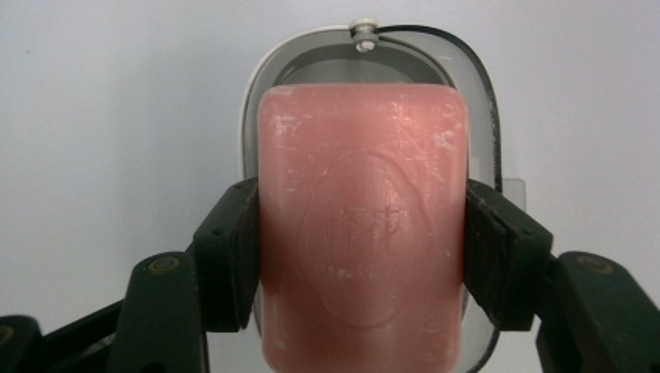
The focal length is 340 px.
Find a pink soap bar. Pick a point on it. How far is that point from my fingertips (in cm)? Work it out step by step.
Where the fingertips would meet: pixel (356, 205), depth ≈ 11.2 cm
Pink soap bar: pixel (363, 151), depth ≈ 6.8 cm
Ahead = object depth - fingertip depth = 6.8 - 11.2 = -4.4 cm
Right of the fingertips ≈ -0.2 cm
Down from the fingertips ≈ -1.3 cm
Straight-line distance = √(ahead² + right² + down²) = √((-4.4)² + (-0.2)² + (-1.3)²) = 4.6 cm
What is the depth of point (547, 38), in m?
0.164
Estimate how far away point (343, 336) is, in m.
0.071
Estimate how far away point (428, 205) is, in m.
0.070
